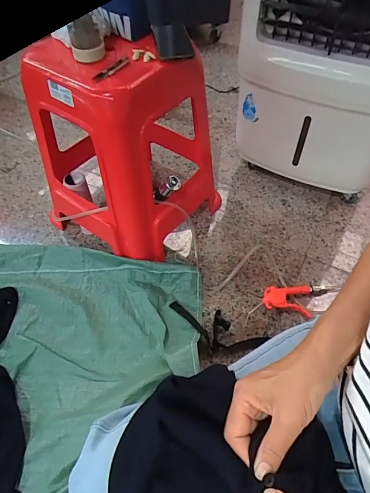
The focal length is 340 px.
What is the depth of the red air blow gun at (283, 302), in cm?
89.3
